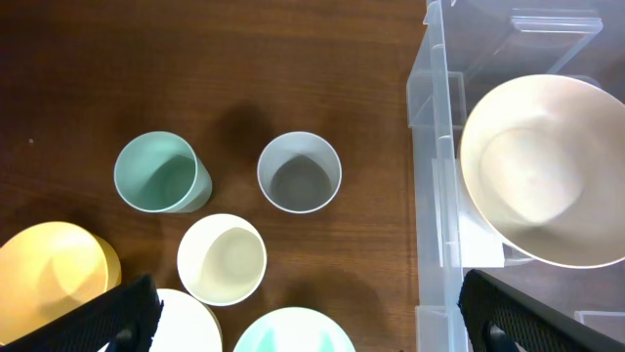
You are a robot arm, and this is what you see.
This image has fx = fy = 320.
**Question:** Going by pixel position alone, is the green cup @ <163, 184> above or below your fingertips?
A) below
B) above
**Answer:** B

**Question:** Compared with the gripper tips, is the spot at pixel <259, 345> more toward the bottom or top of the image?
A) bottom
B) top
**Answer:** A

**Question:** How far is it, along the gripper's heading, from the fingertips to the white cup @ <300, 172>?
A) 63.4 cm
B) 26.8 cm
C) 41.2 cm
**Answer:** B

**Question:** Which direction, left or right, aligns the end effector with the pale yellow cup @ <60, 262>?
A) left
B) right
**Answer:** A

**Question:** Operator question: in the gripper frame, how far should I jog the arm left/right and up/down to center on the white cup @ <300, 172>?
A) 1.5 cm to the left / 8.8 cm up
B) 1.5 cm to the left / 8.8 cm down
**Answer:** B

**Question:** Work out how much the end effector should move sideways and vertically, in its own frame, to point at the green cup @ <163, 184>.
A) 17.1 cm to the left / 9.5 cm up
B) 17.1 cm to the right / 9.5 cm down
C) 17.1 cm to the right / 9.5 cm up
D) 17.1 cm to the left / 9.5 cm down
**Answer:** D

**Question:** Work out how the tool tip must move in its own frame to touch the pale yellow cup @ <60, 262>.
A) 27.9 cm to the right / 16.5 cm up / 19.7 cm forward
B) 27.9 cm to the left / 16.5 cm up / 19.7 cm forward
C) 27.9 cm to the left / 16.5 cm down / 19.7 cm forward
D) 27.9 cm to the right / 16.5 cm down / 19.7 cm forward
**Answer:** C

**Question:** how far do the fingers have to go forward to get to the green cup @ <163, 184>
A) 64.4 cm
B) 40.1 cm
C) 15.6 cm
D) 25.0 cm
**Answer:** D

